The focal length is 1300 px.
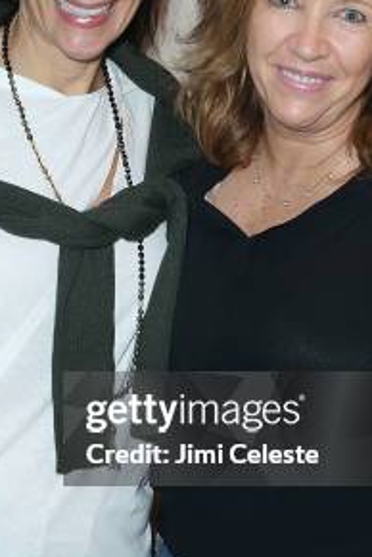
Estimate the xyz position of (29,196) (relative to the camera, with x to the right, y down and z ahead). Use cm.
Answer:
(-18, -10, 149)

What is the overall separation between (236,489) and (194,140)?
1.62 feet

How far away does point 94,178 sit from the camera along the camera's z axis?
5.32 feet

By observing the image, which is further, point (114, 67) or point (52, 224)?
point (114, 67)

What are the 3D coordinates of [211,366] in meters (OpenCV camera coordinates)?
(0.03, 0.11, 1.66)

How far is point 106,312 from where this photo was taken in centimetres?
156

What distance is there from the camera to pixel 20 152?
155 cm

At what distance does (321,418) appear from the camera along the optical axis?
1.62 m

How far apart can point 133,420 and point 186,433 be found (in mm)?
72

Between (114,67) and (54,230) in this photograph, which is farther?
(114,67)

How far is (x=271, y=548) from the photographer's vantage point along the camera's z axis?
160 cm

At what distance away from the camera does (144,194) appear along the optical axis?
64.0 inches

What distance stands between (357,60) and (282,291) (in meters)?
0.31

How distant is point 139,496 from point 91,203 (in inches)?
15.0

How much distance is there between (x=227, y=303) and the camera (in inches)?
64.8

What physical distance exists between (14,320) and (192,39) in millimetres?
573

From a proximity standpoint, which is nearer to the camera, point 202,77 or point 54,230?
point 54,230

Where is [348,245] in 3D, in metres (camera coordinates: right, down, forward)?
(0.20, -0.04, 1.58)

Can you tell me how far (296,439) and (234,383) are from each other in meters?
0.10

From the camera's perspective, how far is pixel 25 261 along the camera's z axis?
1507mm

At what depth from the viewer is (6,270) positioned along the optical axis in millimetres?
1495
